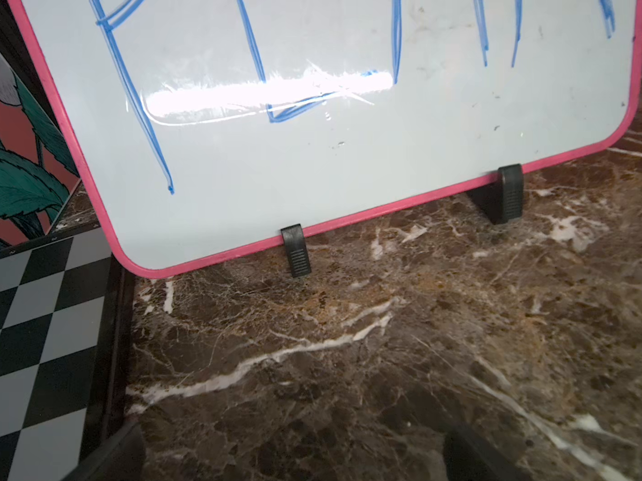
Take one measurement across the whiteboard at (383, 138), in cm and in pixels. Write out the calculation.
Physical size ≈ 34.0 cm
Edges: (67, 138), (612, 138)
Size in pixels = 612 − 67 = 545 px
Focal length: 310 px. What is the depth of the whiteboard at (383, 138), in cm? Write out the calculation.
Distance from the camera = focal length × physical size / size in pixels = 310 × 34.0 / 545 = 19.3 cm
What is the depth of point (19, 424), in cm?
14.6
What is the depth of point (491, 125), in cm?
19.3
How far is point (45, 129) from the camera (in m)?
0.376
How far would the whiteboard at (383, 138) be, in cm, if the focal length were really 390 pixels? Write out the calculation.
Distance from the camera = focal length × physical size / size in pixels = 390 × 34.0 / 545 = 24.3 cm
